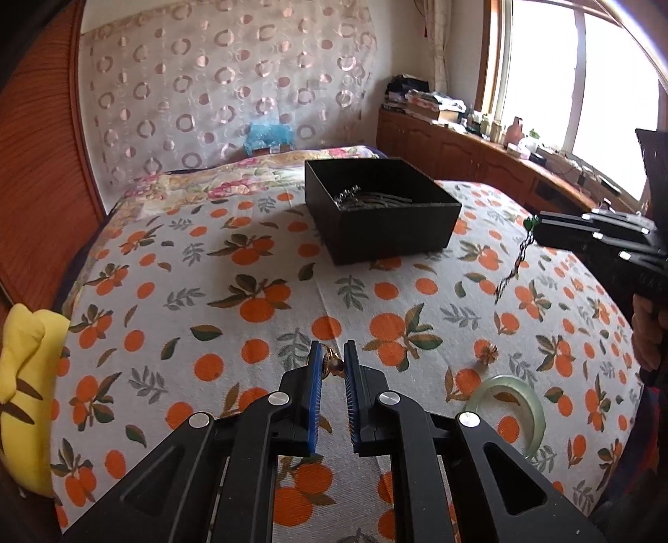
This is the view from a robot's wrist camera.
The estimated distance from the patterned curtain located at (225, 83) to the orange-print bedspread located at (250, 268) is 193.7 cm.
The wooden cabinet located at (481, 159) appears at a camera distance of 123.0 cm.
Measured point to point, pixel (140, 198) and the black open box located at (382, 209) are 119.6 cm apart.
